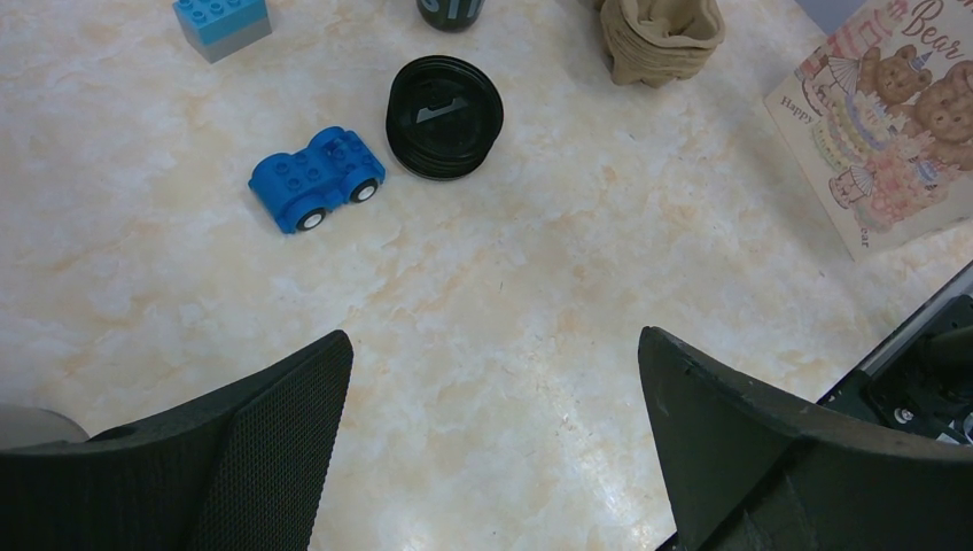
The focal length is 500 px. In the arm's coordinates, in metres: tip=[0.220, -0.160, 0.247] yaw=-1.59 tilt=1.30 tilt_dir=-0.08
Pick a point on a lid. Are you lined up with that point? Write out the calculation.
Lid: pixel (444, 119)
Where the gripper would land if lowered straight down: (426, 432)
Error right in the image ≈ -0.004 m
Error up in the image ≈ 0.240 m
Image right, in the arm's axes = (cos(yaw), sin(yaw)) = (cos(-1.59), sin(-1.59)) = (-0.019, -1.000)
Image up, in the arm's axes = (-sin(yaw), cos(yaw)) = (1.000, -0.019)
Move = error right · image right + error up · image up = -0.004 · (-0.019, -1.000) + 0.240 · (1.000, -0.019) = (0.240, -0.001) m
Goal = tip + move = (0.220, -0.160) + (0.240, -0.001) = (0.460, -0.161) m
Distance to move = √(0.240² + (-0.001)²) = 0.240 m
Lined up (within 0.02 m)? 0.240 ≥ 0.02, so no
